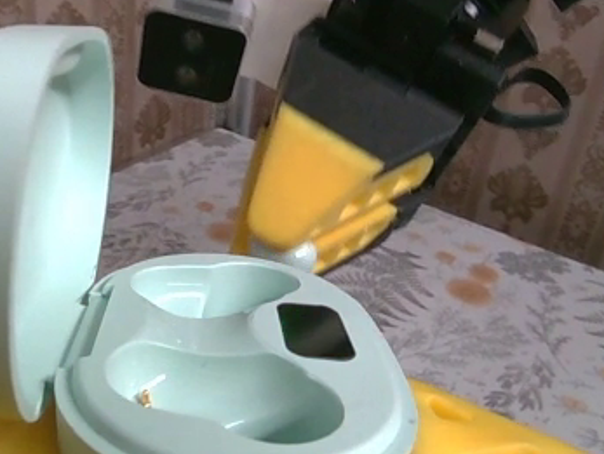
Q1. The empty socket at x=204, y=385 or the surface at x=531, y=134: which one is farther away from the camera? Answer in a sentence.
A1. The surface at x=531, y=134 lies farther out.

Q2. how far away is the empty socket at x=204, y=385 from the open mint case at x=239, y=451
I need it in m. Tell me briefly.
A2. approx 0.017 m

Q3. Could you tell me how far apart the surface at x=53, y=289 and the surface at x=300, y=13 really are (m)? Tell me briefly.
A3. Somewhere around 0.194 m.

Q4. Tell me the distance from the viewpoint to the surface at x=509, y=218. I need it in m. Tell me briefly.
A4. 0.823 m, roughly.

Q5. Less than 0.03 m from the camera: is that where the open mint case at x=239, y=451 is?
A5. no

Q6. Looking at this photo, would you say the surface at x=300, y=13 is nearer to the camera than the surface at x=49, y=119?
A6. no

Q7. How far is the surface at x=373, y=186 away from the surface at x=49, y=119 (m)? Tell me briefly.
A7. About 0.131 m apart.

